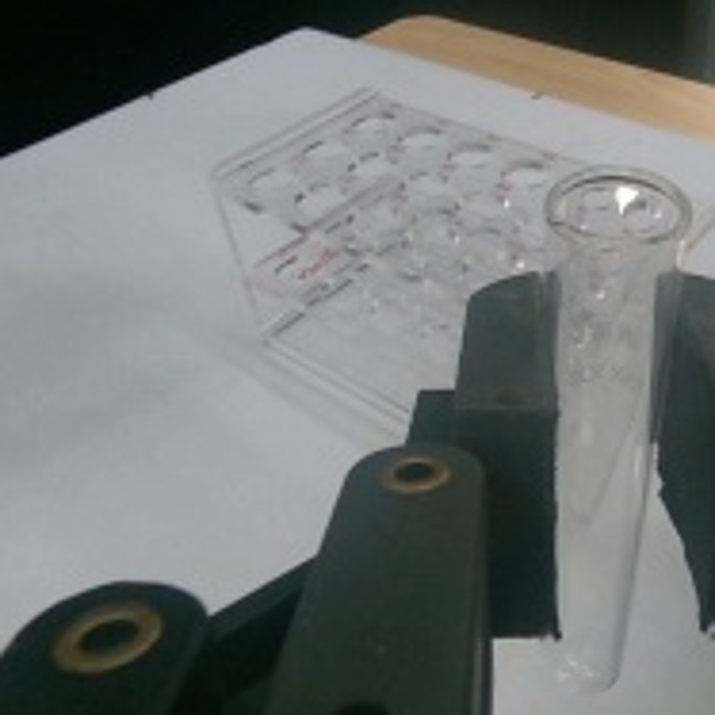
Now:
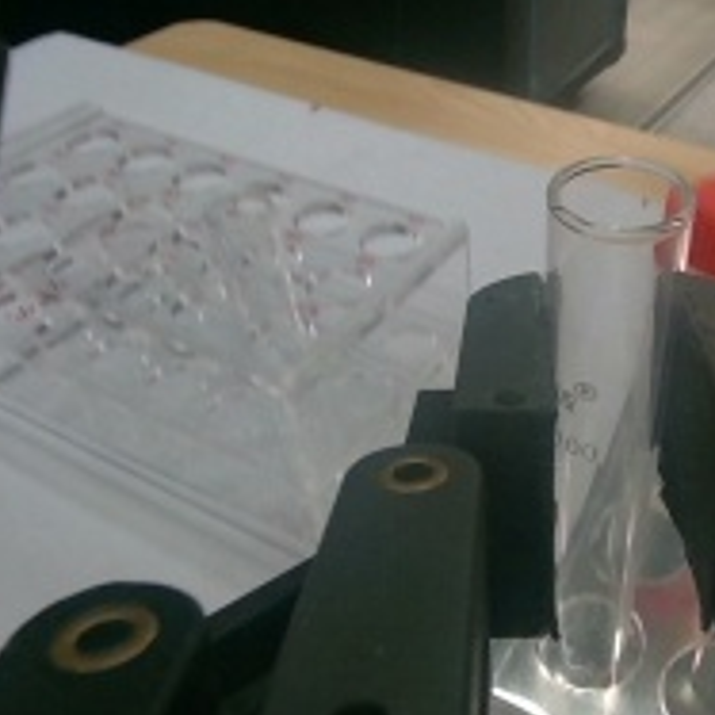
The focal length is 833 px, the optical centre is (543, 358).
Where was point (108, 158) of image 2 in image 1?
[389, 136]
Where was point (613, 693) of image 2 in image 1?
out of view
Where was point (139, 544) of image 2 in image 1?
hidden
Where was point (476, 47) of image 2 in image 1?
[654, 41]
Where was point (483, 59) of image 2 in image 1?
[660, 52]
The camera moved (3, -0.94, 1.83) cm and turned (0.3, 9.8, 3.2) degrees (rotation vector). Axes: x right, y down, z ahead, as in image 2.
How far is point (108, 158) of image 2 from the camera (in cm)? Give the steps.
Match in image 1: (389, 136)
Lens distortion: small
With the camera's turn undone = (389, 136) rotated by (-0.3, -9.8, -3.2) degrees = (223, 143)
Parallax in x = 223 − 108 = 115 px
Pixels from centre = 223 − 543 = -320 px
Depth = (focal length × move right − pixels from centre × move ahead) / parallax = (833 × 3 − (-320) × 1.83) / 115 = (2499 − (-585.6)) / 115 = 3084.6 / 115 = 26.8 cm
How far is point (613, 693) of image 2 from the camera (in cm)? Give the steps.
Match in image 1: out of view, so can't triangulate
Estimated depth ≈ 13.7 cm
